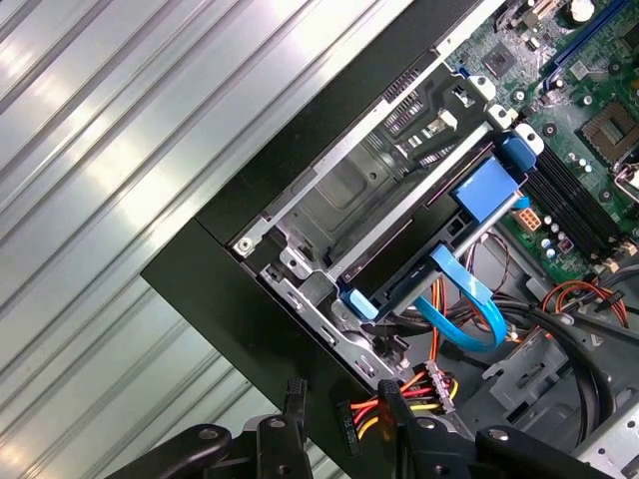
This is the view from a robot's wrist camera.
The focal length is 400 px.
Q: Depth of the spot at pixel [38, 85] from the viewer?
A: Approximately 0.33 metres
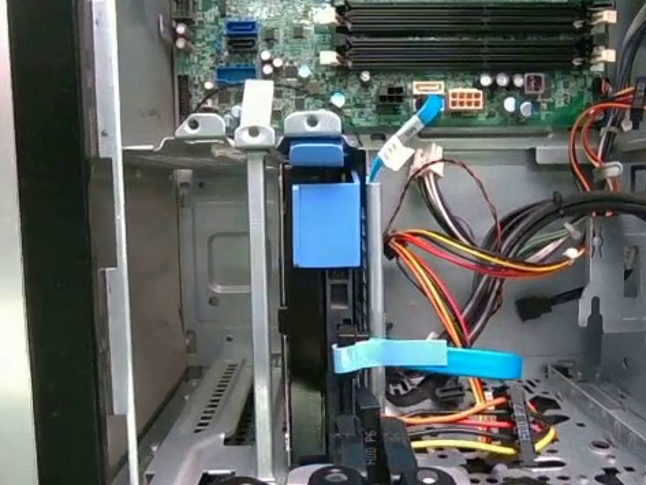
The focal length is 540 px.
Q: Depth of the spot at pixel [148, 295] from the viewer?
A: Approximately 0.25 metres
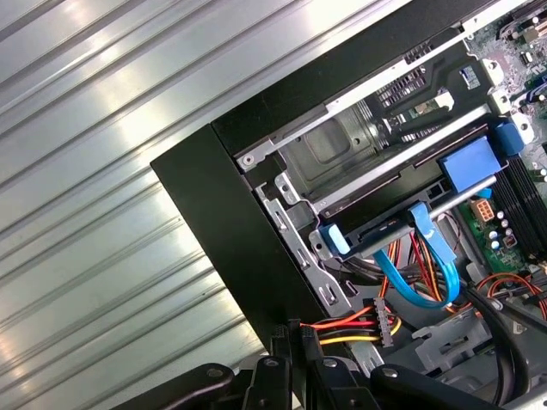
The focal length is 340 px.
Q: Depth of the spot at pixel [265, 40] from the viewer?
A: Approximately 0.33 metres
